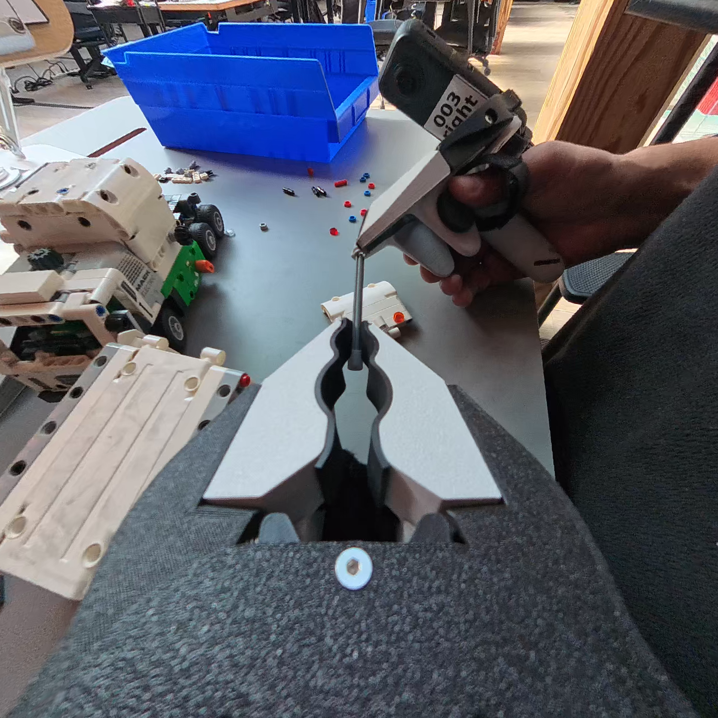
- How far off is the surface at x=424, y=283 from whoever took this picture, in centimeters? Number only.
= 25.9
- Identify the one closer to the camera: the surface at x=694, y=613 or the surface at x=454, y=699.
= surface at x=454, y=699
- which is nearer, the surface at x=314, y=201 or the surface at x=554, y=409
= surface at x=554, y=409
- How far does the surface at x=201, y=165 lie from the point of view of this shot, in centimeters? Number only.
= 40.8
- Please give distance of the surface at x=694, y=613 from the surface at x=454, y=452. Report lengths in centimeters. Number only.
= 12.0
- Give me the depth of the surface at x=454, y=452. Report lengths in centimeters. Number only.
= 7.4
